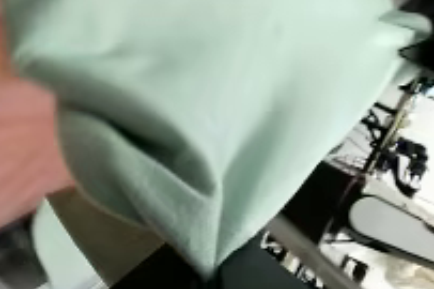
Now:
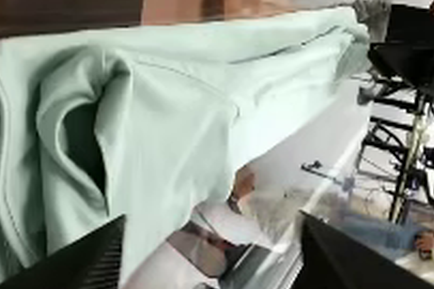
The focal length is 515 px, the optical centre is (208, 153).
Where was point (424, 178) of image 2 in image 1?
[395, 162]
